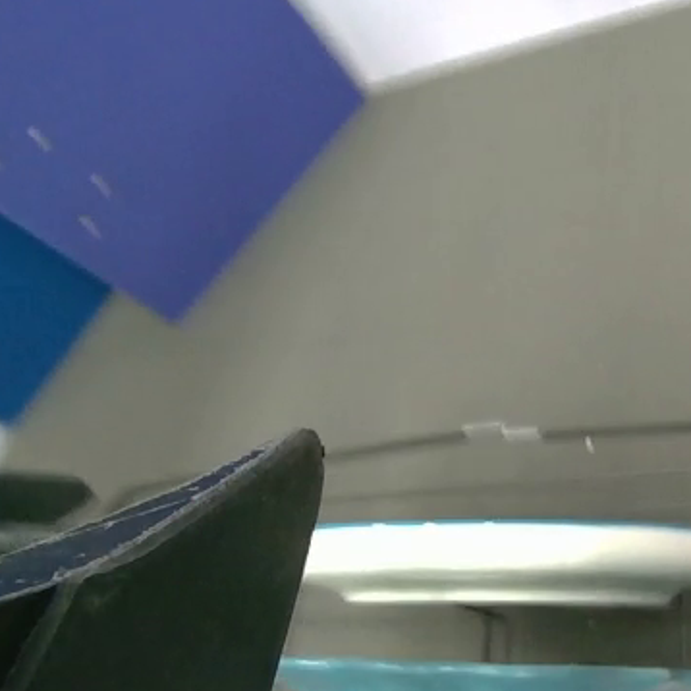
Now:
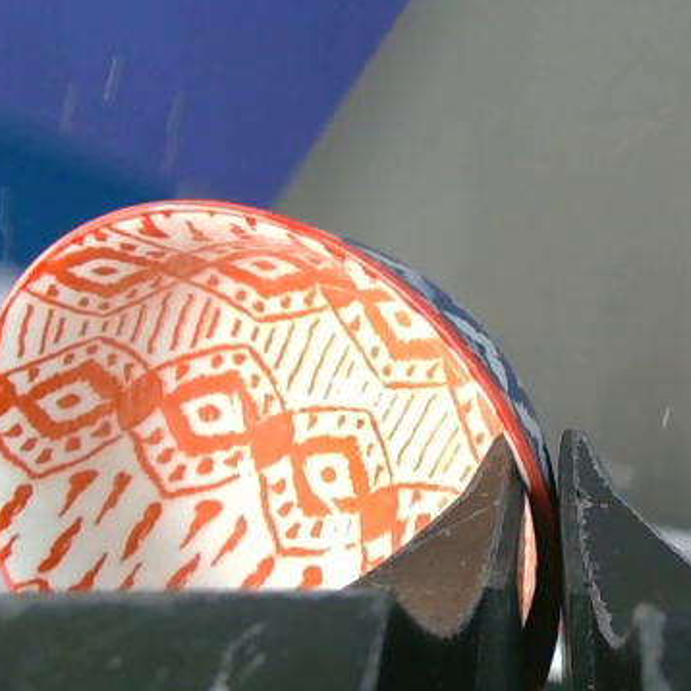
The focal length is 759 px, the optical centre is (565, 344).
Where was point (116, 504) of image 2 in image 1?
out of view
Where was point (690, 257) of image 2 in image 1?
[620, 273]
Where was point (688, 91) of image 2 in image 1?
[616, 140]
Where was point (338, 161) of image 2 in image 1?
[279, 236]
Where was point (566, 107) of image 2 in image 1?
[502, 166]
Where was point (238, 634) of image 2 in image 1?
on the gripper
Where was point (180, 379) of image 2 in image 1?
out of view
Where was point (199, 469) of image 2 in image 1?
out of view
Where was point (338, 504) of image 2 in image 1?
out of view
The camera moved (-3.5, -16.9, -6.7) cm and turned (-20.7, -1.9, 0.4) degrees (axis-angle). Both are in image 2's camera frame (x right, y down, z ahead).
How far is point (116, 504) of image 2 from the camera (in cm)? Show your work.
Same point in image 1: out of view, so can't triangulate
Estimated depth ≈ 15.6 cm
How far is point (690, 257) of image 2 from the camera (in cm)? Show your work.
Same point in image 1: (620, 273)
Lens distortion: small
Corrected for the turn = (620, 273) rotated by (20.7, 1.9, -0.4) degrees = (651, -28)
Shift in y = -28 - 257 = -285 px
Pixels from centre = -28 - 344 = -372 px
Depth = (focal length × move down - pixels from centre × move ahead) / shift = (759 × (-16.9) - (-372) × (-6.7)) / (-285) = (-12827.1 - 2492.4) / (-285) = -15319.5 / (-285) = 53.8 cm
